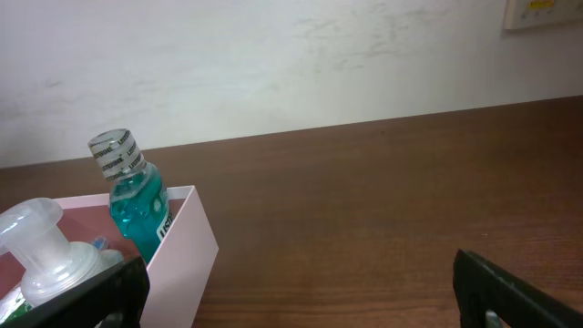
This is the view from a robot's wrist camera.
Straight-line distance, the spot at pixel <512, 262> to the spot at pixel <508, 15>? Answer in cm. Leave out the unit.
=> 43.3
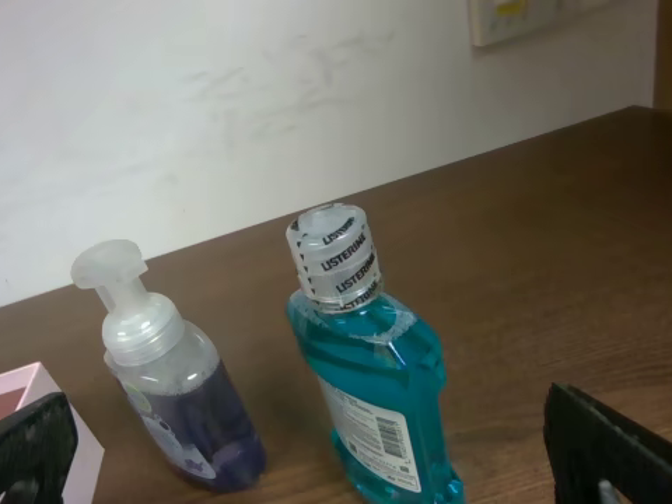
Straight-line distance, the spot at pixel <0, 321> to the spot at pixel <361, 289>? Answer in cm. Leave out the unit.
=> 58.5
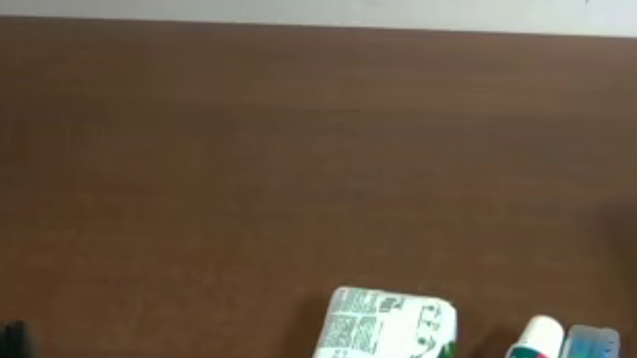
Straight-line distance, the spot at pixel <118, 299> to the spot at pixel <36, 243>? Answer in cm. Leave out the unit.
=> 7.1
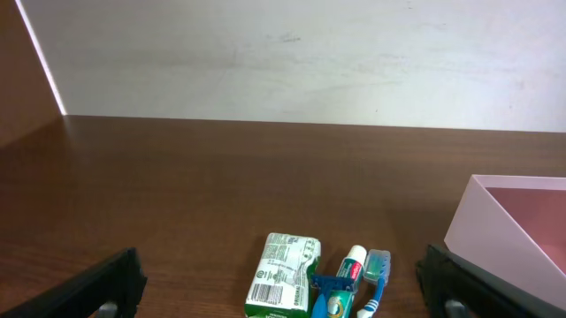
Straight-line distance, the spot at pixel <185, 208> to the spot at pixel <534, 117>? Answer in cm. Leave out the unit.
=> 69.8
